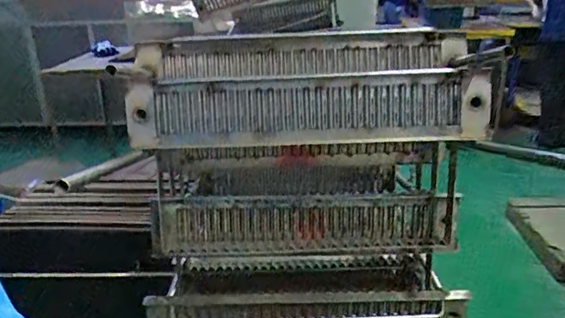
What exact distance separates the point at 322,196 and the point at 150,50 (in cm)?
29.3

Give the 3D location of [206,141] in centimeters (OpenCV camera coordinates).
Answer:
(-9.2, -2.2, 59.4)

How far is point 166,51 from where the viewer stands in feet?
1.996

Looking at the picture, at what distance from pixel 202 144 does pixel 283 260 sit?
27.3cm

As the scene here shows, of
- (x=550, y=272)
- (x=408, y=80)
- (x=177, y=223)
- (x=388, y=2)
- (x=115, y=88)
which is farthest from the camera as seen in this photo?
(x=115, y=88)

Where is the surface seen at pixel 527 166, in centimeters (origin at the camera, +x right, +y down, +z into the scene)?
(103.4, 3.3, 207.1)

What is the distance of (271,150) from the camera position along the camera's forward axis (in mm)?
721

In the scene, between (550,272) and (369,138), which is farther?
(550,272)

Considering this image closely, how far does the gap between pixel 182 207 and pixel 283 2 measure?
1.044m

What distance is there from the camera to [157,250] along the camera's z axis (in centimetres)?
71.6

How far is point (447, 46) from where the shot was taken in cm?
65.3

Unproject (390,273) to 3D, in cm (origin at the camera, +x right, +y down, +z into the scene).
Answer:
(17.3, 18.3, 78.7)

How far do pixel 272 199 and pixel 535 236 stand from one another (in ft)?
5.149

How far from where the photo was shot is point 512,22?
2.058m

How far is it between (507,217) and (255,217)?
5.541 feet

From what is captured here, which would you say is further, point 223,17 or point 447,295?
point 223,17

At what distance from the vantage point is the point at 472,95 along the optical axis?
55.6 centimetres

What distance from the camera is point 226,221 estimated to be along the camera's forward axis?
0.687m

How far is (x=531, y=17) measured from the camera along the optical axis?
1.874 metres

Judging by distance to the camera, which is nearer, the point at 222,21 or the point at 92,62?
the point at 222,21

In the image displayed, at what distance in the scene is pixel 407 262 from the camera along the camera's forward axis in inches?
30.33

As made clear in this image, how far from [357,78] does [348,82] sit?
13 millimetres

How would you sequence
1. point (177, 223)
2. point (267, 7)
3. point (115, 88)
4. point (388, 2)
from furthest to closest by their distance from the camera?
point (115, 88)
point (388, 2)
point (267, 7)
point (177, 223)
